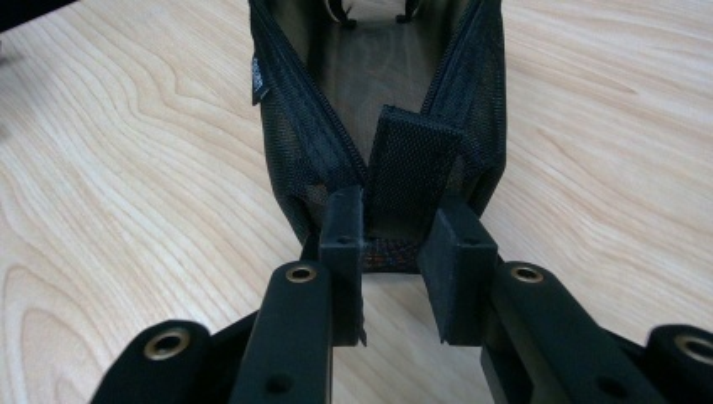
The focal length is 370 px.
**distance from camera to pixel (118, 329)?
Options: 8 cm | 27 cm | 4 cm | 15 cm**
15 cm

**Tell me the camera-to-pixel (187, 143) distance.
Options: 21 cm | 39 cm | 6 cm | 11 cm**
21 cm

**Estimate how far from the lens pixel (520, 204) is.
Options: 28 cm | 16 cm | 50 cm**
16 cm

